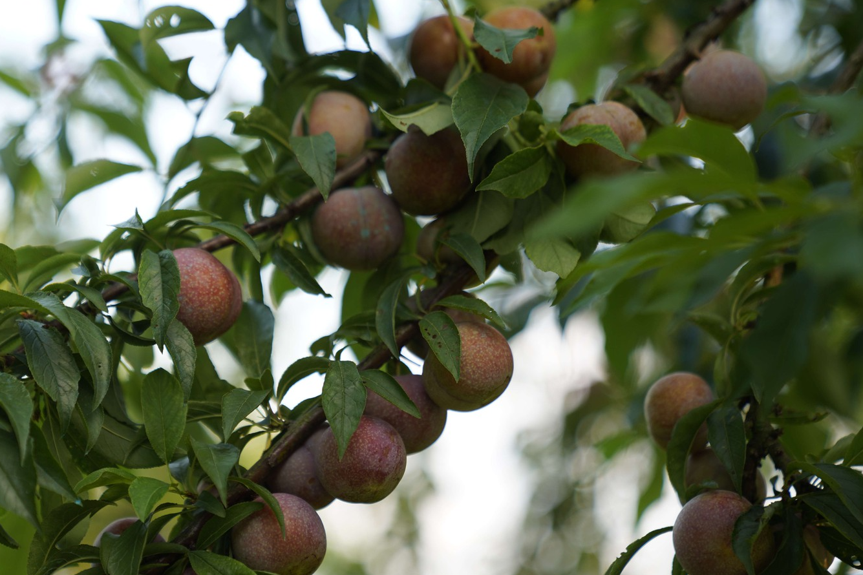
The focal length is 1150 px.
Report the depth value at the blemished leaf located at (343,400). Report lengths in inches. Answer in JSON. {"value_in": 19.4}
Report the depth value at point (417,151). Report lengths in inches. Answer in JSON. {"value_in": 22.2}
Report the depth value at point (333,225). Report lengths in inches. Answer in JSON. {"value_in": 22.8}
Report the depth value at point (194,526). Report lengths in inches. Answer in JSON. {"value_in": 20.2}
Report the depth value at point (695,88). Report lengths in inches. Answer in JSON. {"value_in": 24.8}
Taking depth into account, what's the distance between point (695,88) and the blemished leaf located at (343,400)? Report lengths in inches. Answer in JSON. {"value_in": 11.5}
